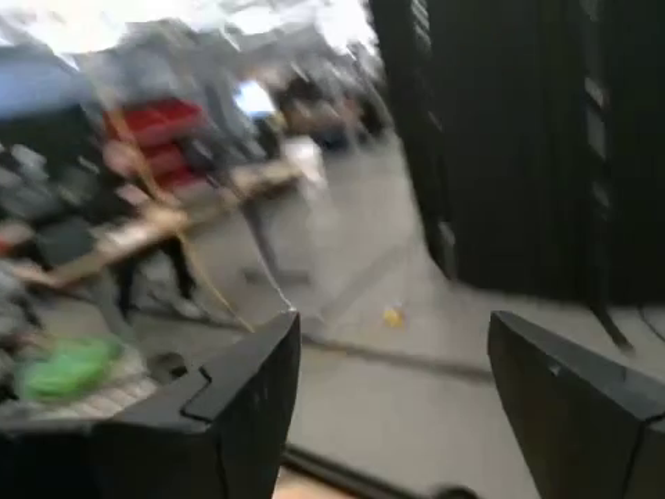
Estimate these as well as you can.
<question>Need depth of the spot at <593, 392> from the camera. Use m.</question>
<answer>0.063 m.</answer>
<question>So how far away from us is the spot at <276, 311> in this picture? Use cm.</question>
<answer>298.9 cm.</answer>
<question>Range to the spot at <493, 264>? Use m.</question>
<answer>2.256 m.</answer>
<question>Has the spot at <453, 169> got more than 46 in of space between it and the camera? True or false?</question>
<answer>True.</answer>
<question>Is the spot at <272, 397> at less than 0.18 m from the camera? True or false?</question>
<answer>True.</answer>
